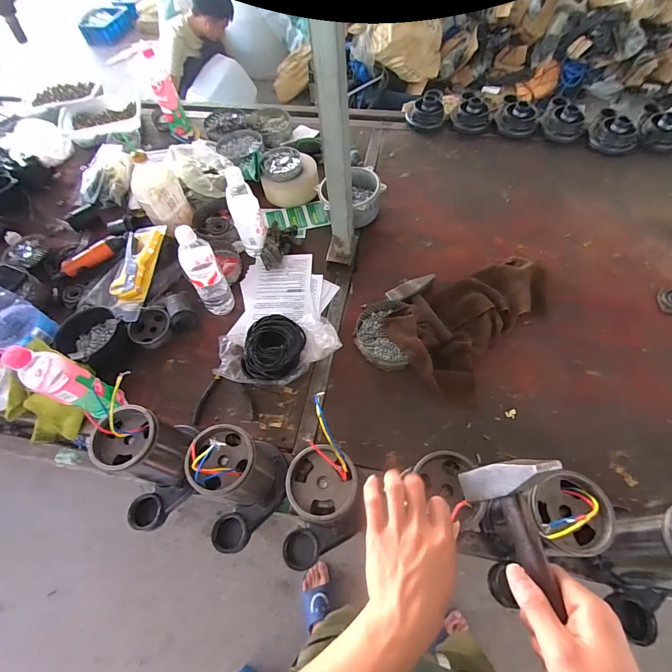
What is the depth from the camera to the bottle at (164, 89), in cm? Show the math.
Opposite edges: (145, 48), (185, 141)
True span across the line of sight: about 29.4 cm
Span in pixels = sqrt((185 - 145)^2 + (141 - 48)^2) = 101 px
Focal length: about 360 px
Distance from the camera = focal length * true span / span in pixels = 360 * 29.4 / 101 = 104.8 cm
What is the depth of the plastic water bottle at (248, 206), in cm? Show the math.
Opposite edges: (227, 167), (260, 254)
True span across the line of sight: about 20.5 cm
Span in pixels = sqrt((260 - 227)^2 + (254 - 167)^2) = 93 px
Distance from the camera = focal length * true span / span in pixels = 360 * 20.5 / 93 = 79.4 cm
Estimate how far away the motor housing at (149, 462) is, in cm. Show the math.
Opposite edges: (141, 406), (141, 531)
True span across the line of sight: about 18.8 cm
Span in pixels = 531 - 406 = 125 px
Distance from the camera = focal length * true span / span in pixels = 360 * 18.8 / 125 = 54.1 cm
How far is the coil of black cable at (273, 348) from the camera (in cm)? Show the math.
Opposite edges: (273, 314), (273, 380)
True span across the line of sight: about 13.2 cm
Span in pixels = 380 - 314 = 66 px
Distance from the camera = focal length * true span / span in pixels = 360 * 13.2 / 66 = 72.0 cm
